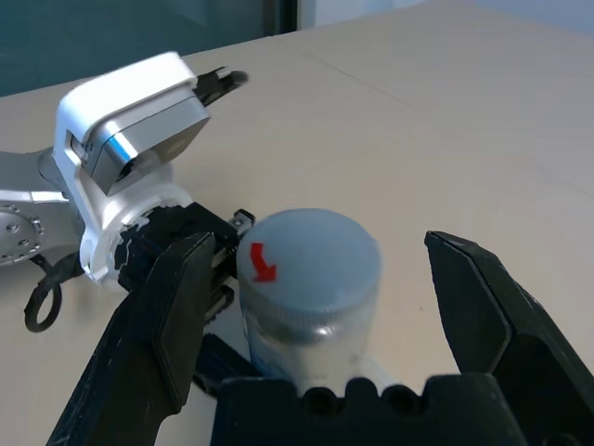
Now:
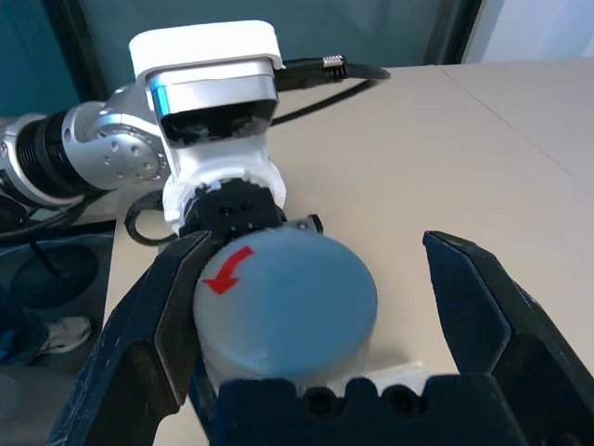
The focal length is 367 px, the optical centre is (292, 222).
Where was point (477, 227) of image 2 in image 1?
[363, 178]
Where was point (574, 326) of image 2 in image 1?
hidden
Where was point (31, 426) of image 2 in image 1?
out of view
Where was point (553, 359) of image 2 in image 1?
on the gripper
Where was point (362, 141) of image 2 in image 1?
[228, 124]
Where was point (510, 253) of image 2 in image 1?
[397, 194]
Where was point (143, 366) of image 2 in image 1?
on the gripper
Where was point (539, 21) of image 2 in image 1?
out of view
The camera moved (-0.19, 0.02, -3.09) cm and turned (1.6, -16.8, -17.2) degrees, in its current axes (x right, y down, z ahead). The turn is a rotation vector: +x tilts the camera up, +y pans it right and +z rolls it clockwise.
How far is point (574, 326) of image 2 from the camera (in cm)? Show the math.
Same point in image 1: hidden, so can't triangulate
Depth ~ 29.5 cm
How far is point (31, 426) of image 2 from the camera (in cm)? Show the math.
Same point in image 1: out of view, so can't triangulate
Depth ~ 41.1 cm
